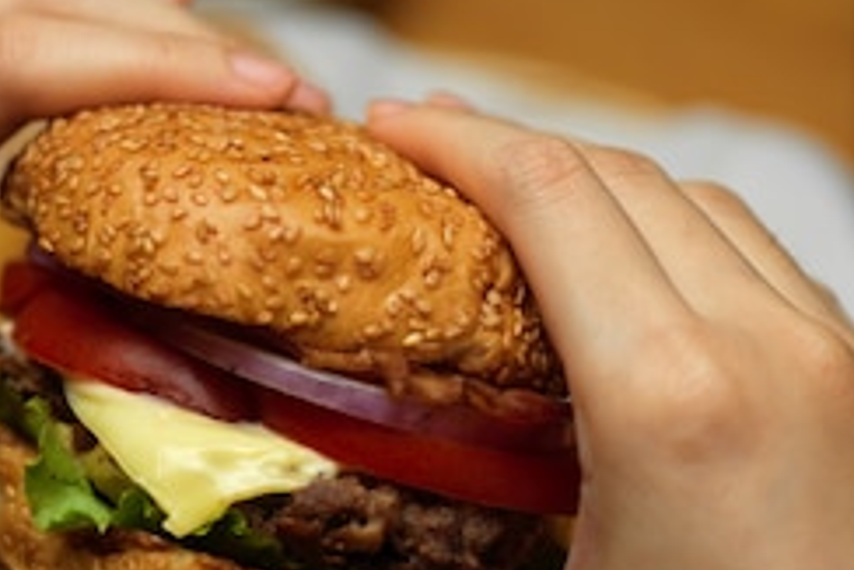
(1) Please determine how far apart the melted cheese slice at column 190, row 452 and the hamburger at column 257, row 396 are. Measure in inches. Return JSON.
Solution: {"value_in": 0.7}
